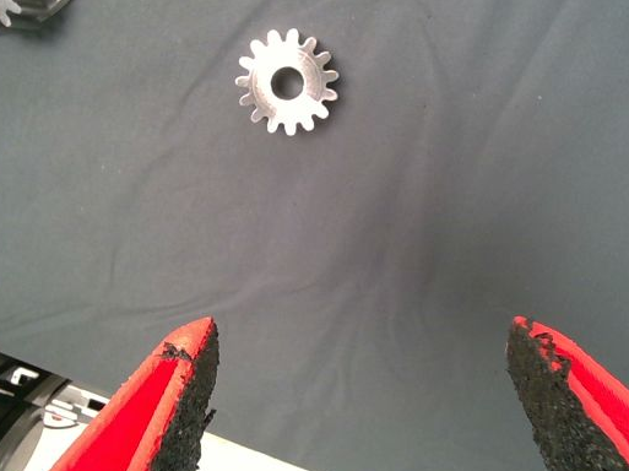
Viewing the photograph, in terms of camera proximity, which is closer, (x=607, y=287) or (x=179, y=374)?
(x=179, y=374)

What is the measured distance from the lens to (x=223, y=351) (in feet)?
1.03

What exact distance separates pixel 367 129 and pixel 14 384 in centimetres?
61.7

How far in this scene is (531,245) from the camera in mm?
274

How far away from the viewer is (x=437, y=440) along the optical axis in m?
0.33

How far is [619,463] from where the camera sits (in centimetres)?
6.2

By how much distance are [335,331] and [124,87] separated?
191 mm

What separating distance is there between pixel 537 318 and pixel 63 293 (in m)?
0.30

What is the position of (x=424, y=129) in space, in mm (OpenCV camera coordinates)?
(60, -58, 253)

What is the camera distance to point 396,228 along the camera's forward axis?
0.904 feet

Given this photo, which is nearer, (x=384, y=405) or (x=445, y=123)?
(x=445, y=123)

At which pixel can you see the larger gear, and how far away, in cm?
(287, 81), 24.6 cm

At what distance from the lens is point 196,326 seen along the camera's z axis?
0.289 feet

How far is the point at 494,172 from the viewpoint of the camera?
260mm

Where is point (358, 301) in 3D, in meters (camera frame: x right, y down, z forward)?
(0.027, 0.040, 0.295)

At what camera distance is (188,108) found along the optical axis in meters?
0.26

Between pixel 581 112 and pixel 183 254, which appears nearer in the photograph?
pixel 581 112

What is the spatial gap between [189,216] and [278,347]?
0.336 feet
